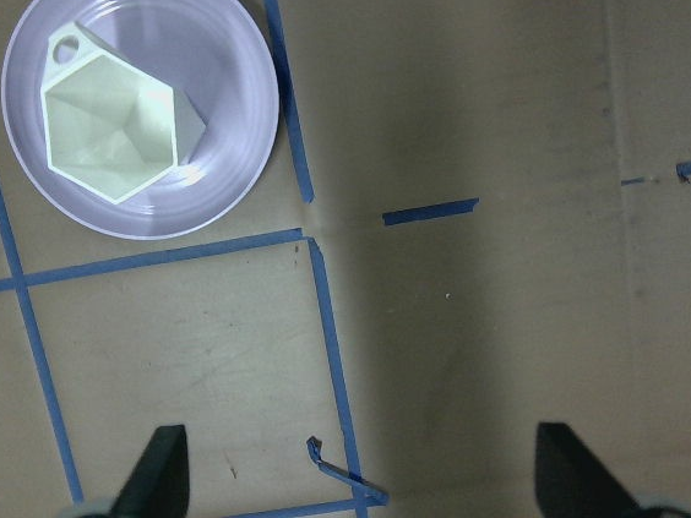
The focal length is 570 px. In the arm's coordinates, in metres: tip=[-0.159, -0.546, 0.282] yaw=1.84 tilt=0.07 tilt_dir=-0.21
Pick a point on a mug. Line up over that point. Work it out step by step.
Mug: pixel (110, 132)
Going straight down, the gripper lands at: (348, 237)
Offset right in the picture ≈ -0.171 m
Offset up in the picture ≈ 0.083 m
Picture right, in the arm's axes = (cos(yaw), sin(yaw)) = (cos(1.84), sin(1.84)) = (-0.266, 0.964)
Picture up, in the arm's axes = (-sin(yaw), cos(yaw)) = (-0.964, -0.266)
Move = offset right × picture right + offset up × picture up = -0.171 × (-0.266, 0.964) + 0.083 × (-0.964, -0.266) = (-0.035, -0.187) m
New position = tip + move = (-0.159, -0.546) + (-0.035, -0.187) = (-0.194, -0.733) m
Distance to move = √((-0.035)² + (-0.187)²) = 0.190 m
Lined up to begin with (within 0.02 m)? 0.190 ≥ 0.02, so no
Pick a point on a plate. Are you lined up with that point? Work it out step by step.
Plate: pixel (226, 156)
Going straight down, the gripper lands at: (348, 237)
Offset right in the picture ≈ -0.093 m
Offset up in the picture ≈ 0.065 m
Picture right, in the arm's axes = (cos(yaw), sin(yaw)) = (cos(1.84), sin(1.84)) = (-0.266, 0.964)
Picture up, in the arm's axes = (-sin(yaw), cos(yaw)) = (-0.964, -0.266)
Move = offset right × picture right + offset up × picture up = -0.093 × (-0.266, 0.964) + 0.065 × (-0.964, -0.266) = (-0.038, -0.107) m
New position = tip + move = (-0.159, -0.546) + (-0.038, -0.107) = (-0.197, -0.653) m
Distance to move = √((-0.038)² + (-0.107)²) = 0.114 m
Lined up (within 0.02 m)? 0.114 ≥ 0.02, so no
